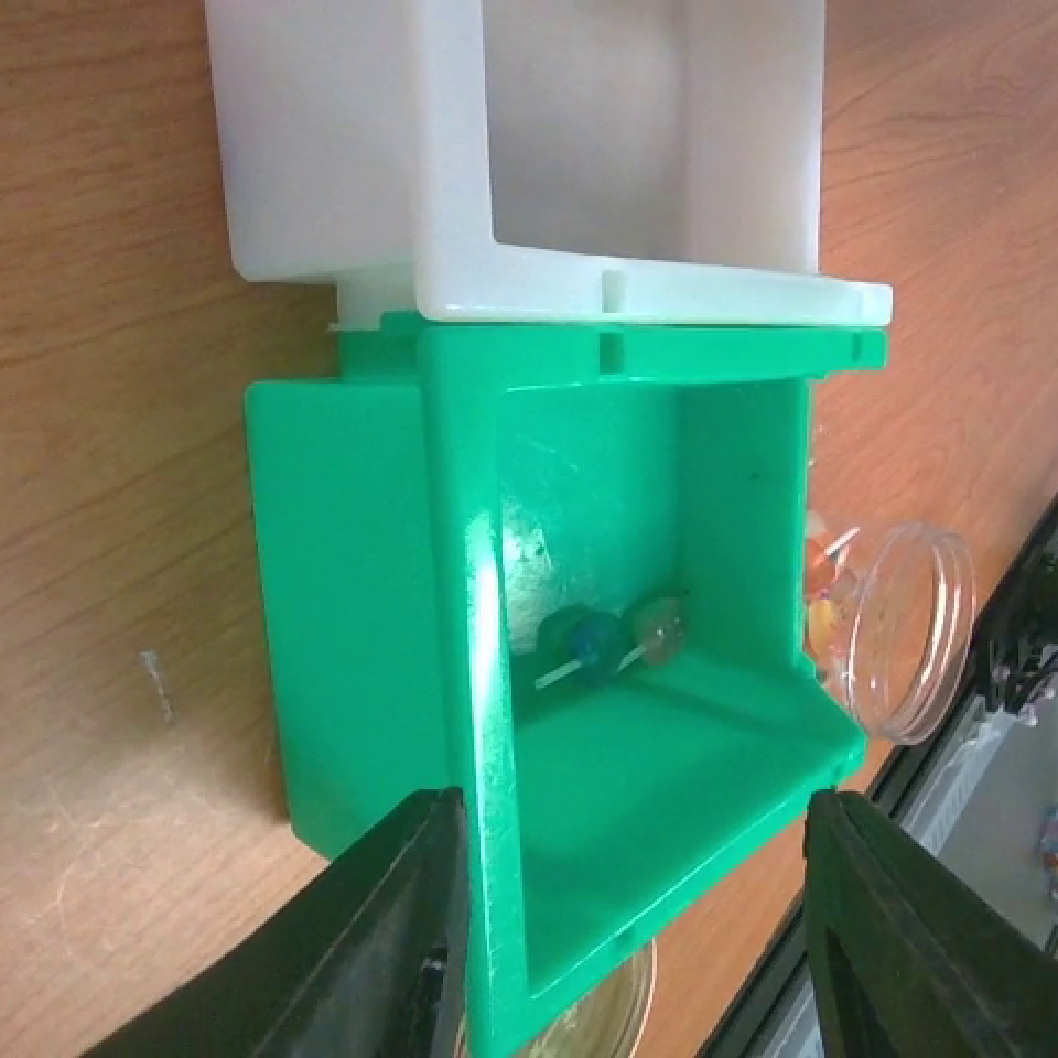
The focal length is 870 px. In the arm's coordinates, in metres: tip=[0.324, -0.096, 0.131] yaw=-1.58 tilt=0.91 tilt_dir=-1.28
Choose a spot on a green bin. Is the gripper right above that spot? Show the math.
Green bin: pixel (369, 640)
Spot straight below the gripper: (173, 632)
Gap right in the picture: about 0.016 m
Gap up in the picture: about 0.003 m
Picture right, in the arm's axes = (cos(yaw), sin(yaw)) = (cos(-1.58), sin(-1.58)) = (-0.009, -1.000)
Picture up, in the arm's axes = (-sin(yaw), cos(yaw)) = (1.000, -0.009)
Move = gap right * picture right + gap up * picture up = 0.016 * (-0.009, -1.000) + 0.003 * (1.000, -0.009) = (0.003, -0.016) m
Target = tip + move = (0.324, -0.096) + (0.003, -0.016) = (0.327, -0.112) m
Distance to move = sqrt(0.003^2 + (-0.016)^2) = 0.016 m
Lined up (within 0.02 m)? 0.016 < 0.02, so yes
